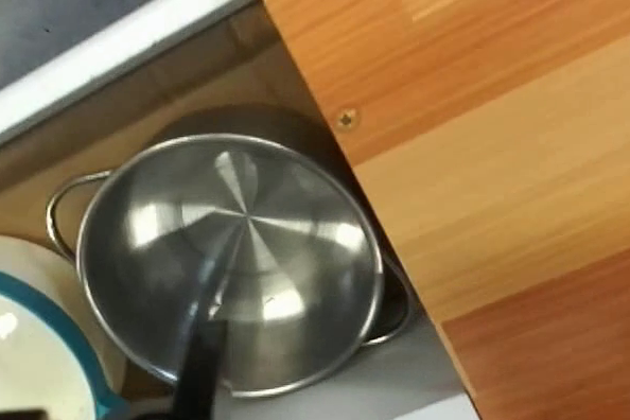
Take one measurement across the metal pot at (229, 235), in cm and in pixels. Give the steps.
True size: about 12.0 cm
Edges: (161, 132), (301, 386)
Size in pixels = sqrt((301 - 161)^2 + (386 - 132)^2) = 290 px
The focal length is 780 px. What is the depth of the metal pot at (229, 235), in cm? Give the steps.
Distance from the camera = focal length * true size / size in pixels = 780 * 12.0 / 290 = 32.3 cm
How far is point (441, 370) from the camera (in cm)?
28.8
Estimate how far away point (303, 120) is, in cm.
32.0
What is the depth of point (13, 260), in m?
0.343
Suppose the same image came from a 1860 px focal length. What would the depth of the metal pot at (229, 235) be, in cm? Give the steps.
Distance from the camera = focal length * true size / size in pixels = 1860 * 12.0 / 290 = 77.0 cm
